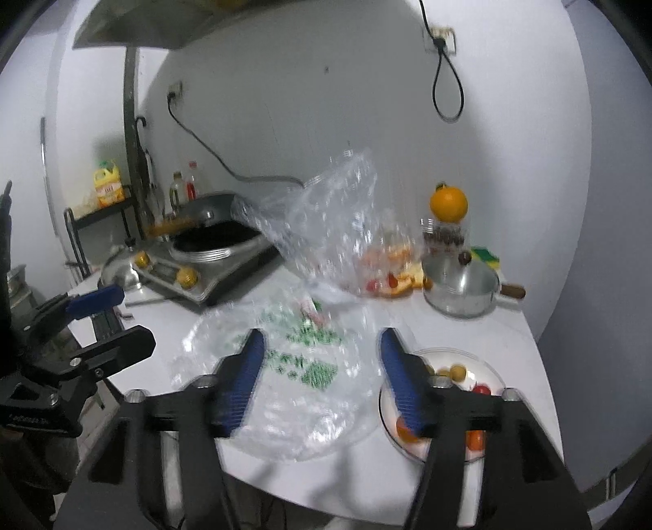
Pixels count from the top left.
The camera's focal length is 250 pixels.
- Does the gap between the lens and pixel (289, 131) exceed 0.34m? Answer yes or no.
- Yes.
